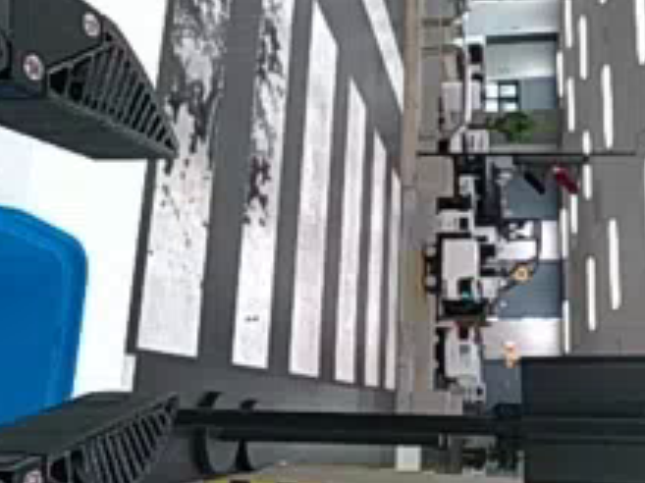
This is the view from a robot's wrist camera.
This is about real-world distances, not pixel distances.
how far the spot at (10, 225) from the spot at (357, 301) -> 4.50 m
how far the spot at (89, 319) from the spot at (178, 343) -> 1.73 m
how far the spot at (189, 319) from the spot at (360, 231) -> 2.80 m
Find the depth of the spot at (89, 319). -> 0.61 m
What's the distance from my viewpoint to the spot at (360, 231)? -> 5.03 m
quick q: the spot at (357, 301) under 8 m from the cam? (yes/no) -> yes
